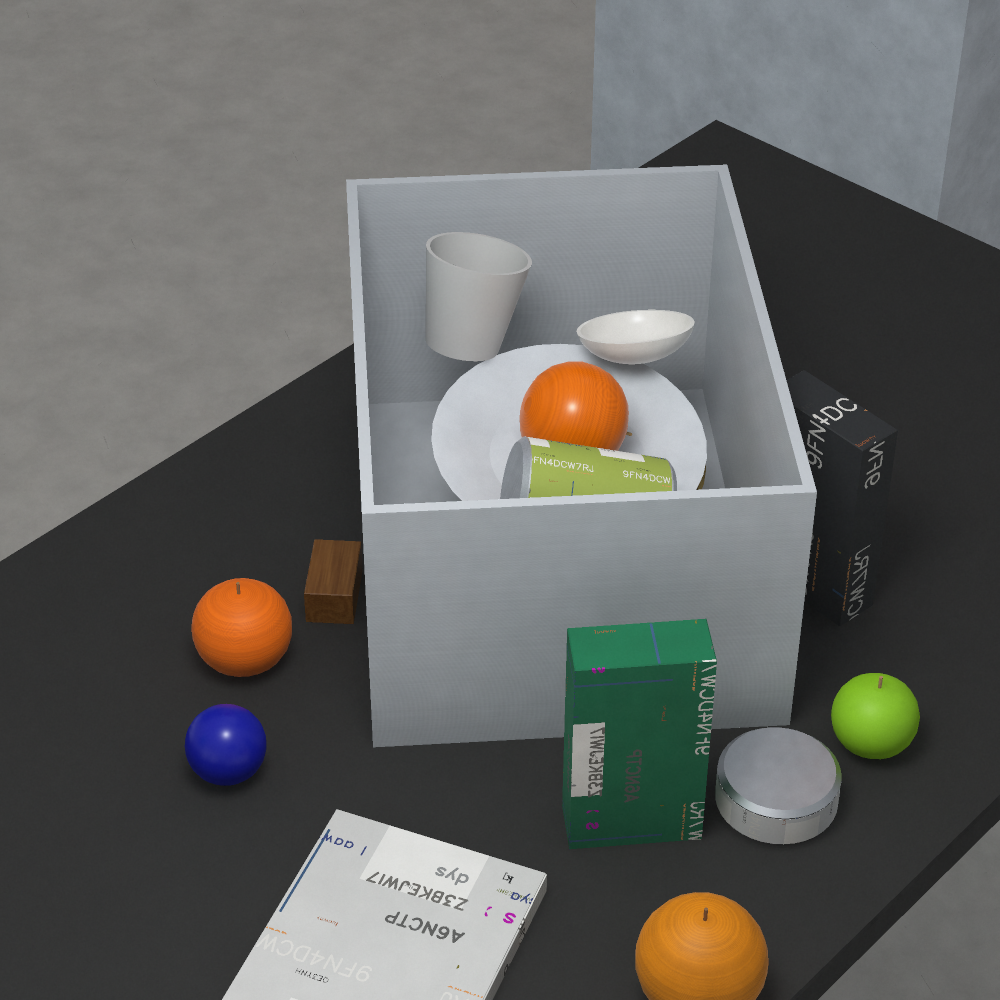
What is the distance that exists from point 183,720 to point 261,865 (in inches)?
5.97

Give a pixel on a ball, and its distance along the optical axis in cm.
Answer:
(225,744), 161.4 cm

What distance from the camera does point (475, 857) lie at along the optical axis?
1579 millimetres

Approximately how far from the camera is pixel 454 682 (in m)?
1.644

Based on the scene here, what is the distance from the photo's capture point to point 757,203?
2213 millimetres

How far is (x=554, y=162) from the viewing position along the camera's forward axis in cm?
361.4

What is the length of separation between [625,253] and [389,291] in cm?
19.3

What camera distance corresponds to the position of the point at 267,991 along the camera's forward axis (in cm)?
149.4

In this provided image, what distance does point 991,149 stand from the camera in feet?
10.030

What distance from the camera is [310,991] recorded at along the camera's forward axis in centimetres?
149.4

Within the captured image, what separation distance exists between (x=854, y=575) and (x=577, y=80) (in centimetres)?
218.3

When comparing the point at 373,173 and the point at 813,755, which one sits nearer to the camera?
the point at 813,755

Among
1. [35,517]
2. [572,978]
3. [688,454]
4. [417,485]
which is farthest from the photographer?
[35,517]

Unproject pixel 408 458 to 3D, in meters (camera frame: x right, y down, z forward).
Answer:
(-0.075, -0.034, 1.921)

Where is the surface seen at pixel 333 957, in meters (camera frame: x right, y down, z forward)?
(-0.107, 0.294, 1.515)

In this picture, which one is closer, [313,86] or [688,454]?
[688,454]

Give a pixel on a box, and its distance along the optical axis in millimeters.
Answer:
(637, 732), 1538 millimeters

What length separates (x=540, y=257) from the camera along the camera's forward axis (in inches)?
74.47

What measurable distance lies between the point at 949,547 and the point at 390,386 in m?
0.478
